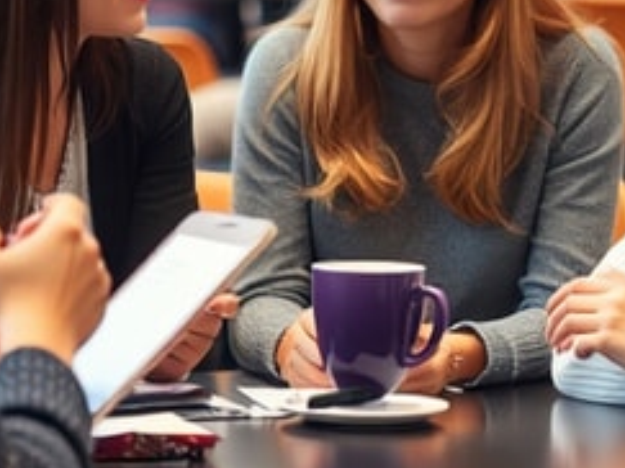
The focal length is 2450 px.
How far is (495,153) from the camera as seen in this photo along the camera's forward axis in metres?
2.61

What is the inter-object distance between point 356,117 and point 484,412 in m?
0.63

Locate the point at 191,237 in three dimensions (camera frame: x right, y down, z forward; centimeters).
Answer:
(-10, 0, 195)

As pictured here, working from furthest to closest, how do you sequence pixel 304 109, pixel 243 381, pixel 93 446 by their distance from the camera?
pixel 304 109
pixel 243 381
pixel 93 446

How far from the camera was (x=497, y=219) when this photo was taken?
103 inches

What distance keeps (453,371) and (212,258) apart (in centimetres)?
43

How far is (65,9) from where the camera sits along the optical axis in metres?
2.44

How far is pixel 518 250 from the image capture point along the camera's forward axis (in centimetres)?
262

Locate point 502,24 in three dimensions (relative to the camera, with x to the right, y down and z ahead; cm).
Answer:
(21, -23, 269)

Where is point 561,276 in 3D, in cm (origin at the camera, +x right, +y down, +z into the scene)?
(26, 4, 258)

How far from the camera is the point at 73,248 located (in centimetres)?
164

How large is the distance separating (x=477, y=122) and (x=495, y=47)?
0.11 meters

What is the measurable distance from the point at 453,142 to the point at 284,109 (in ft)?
0.64

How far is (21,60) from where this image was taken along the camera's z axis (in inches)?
95.1

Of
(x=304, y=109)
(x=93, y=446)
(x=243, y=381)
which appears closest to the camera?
(x=93, y=446)

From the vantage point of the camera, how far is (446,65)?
2705mm

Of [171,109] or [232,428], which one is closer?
[232,428]

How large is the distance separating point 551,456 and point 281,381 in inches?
18.9

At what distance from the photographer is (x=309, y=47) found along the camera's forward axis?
106 inches

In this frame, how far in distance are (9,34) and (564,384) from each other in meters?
0.66

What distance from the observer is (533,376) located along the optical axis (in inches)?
91.7

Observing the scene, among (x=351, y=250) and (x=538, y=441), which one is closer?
(x=538, y=441)

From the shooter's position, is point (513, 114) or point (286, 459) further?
point (513, 114)
